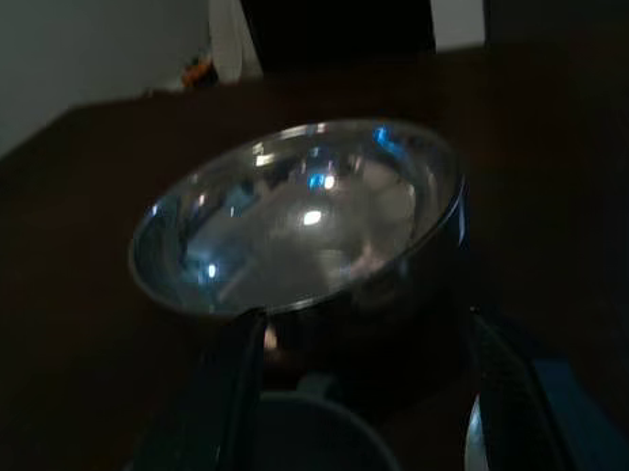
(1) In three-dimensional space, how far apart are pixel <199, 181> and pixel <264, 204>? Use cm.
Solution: It's about 4.1cm.
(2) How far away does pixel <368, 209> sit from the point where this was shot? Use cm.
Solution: About 31.2cm.
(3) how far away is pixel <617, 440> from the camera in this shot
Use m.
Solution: Looks like 0.072m.
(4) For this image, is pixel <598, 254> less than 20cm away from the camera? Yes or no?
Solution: No
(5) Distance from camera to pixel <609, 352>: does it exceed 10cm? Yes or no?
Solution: Yes
